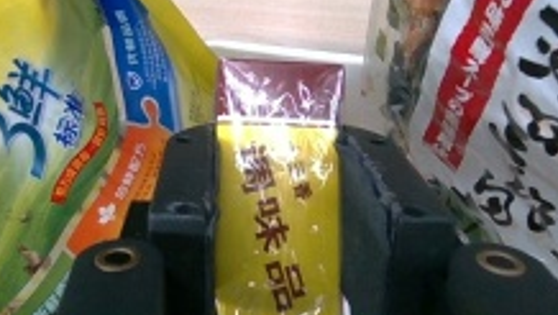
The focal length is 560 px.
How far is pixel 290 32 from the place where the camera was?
32.1 cm

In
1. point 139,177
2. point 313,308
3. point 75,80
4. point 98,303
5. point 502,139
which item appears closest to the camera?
point 98,303

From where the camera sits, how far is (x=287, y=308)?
0.314ft

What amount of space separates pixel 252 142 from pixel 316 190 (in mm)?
14

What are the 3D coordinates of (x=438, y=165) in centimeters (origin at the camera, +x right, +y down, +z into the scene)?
(4.7, 0.2, 17.1)

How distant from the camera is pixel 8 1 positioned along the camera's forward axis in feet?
0.445

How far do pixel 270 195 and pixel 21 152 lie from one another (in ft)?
0.269

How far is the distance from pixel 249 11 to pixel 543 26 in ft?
0.815

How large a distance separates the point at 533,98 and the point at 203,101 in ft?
0.453

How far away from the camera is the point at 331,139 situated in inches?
4.10

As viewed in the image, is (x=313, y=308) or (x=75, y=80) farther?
(x=75, y=80)

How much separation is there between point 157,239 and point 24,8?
0.318 ft

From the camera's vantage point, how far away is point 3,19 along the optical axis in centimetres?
13.5

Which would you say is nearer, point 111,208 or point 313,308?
point 313,308

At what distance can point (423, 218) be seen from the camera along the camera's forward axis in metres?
0.077

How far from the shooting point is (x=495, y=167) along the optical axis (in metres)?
0.144

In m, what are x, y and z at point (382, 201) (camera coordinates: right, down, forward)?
(0.015, 0.006, 0.082)

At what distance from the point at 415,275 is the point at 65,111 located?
11.2 cm

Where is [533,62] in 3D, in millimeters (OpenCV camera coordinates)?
(49, -18, 111)

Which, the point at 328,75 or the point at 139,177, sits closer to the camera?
the point at 328,75

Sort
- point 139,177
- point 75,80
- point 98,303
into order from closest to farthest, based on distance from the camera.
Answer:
point 98,303 → point 75,80 → point 139,177

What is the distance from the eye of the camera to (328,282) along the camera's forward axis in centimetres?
9.7

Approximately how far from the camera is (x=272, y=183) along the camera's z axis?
10.0 cm
